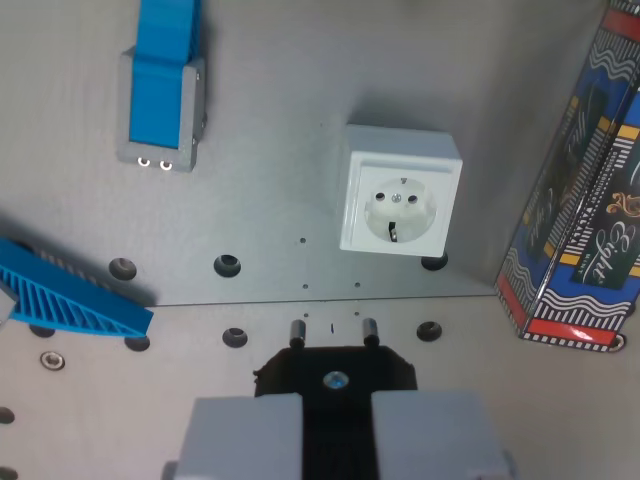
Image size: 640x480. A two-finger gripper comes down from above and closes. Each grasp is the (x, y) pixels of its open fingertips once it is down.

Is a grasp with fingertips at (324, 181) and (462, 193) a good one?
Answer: Yes

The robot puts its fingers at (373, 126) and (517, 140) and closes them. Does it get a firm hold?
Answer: No

